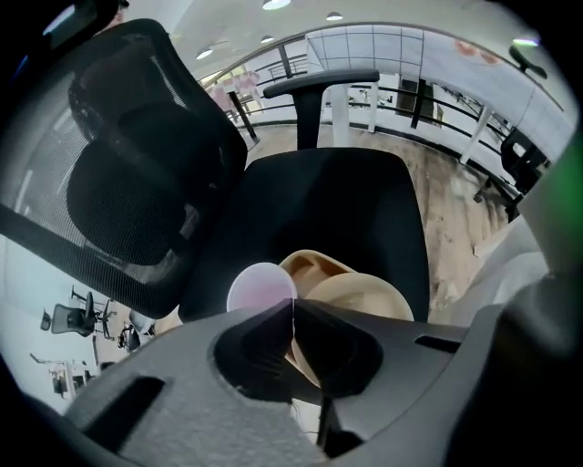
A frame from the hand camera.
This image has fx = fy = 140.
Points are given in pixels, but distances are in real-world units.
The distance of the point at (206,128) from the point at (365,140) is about 120.6 cm.
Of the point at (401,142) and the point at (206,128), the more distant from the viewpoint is the point at (401,142).
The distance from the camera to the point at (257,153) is 134.0 cm.
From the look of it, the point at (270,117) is 146.5 cm from the camera.
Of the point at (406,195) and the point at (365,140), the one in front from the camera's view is the point at (406,195).
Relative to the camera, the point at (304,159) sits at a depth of 27.0 cm.
